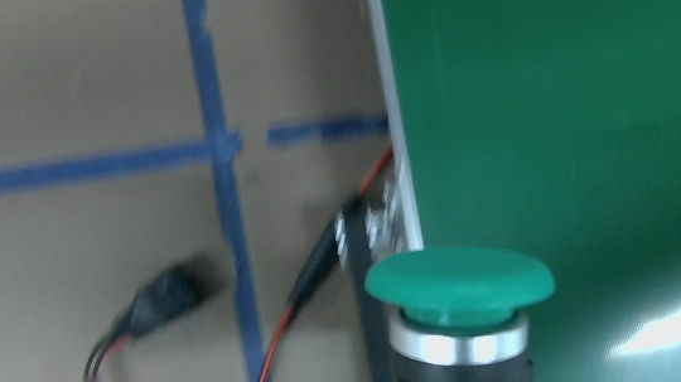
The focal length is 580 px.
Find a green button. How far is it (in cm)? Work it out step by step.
Location: (453, 289)
Edges: (367, 288), (554, 288)
Span in the image = 554 - 367 = 187 px
True span ≈ 4.1 cm
Distance = focal length × true span / span in the image = 580 × 4.1 / 187 = 12.7 cm
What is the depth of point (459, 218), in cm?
21.0
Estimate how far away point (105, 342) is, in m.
0.265
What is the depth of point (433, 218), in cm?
20.9
